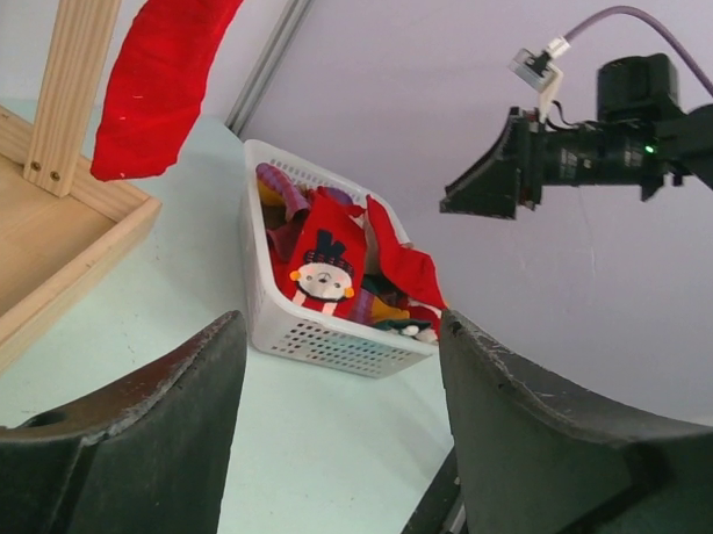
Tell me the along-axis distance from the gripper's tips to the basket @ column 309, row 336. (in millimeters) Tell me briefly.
I'd say 194 millimetres.
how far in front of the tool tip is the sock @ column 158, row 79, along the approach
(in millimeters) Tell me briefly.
198 millimetres.
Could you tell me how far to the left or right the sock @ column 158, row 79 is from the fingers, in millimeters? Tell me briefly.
Looks like 113 millimetres left.
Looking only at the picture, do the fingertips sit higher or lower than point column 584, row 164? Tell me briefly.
In the picture, the fingertips appear lower than point column 584, row 164.
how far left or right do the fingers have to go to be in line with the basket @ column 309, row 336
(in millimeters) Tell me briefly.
Looks like 38 millimetres left.
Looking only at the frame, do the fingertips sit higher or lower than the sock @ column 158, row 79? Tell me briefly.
In the frame, the fingertips appear lower than the sock @ column 158, row 79.
